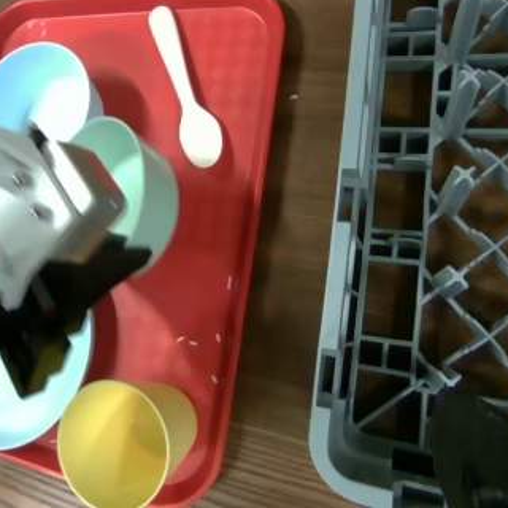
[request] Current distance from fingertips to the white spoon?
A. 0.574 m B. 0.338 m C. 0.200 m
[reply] B
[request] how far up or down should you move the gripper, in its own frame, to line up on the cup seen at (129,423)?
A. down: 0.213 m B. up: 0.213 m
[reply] A
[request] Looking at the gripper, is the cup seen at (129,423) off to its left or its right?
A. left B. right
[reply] A
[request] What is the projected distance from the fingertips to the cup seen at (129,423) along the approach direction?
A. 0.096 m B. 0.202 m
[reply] B
